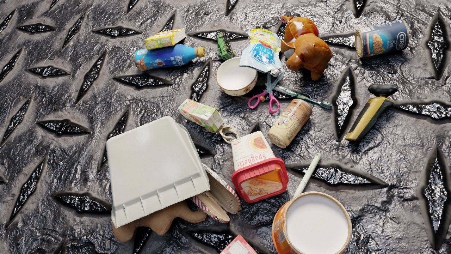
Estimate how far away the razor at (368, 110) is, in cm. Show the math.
Edges: (384, 84), (358, 142)
Real span across the view: about 14.7 cm
Apparent span = sqrt((384 - 358)^2 + (142 - 84)^2) = 64 px
Focal length: about 320 px
Depth = focal length * real span / apparent span = 320 * 14.7 / 64 = 73.5 cm
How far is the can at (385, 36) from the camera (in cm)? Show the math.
Edges: (355, 44), (409, 33)
Real span across the view: about 14.1 cm
Apparent span = sqrt((409 - 355)^2 + (44 - 33)^2) = 55 px
Depth = focal length * real span / apparent span = 320 * 14.1 / 55 = 82.0 cm
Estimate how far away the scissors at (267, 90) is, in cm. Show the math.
Edges: (280, 73), (275, 113)
Real span across the view: about 10.6 cm
Apparent span = sqrt((280 - 275)^2 + (113 - 73)^2) = 40 px
Depth = focal length * real span / apparent span = 320 * 10.6 / 40 = 84.8 cm
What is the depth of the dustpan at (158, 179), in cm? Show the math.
Edges: (111, 219), (208, 179)
Real span across the view: about 25.7 cm
Apparent span = sqrt((208 - 111)^2 + (219 - 179)^2) = 105 px
Depth = focal length * real span / apparent span = 320 * 25.7 / 105 = 78.3 cm
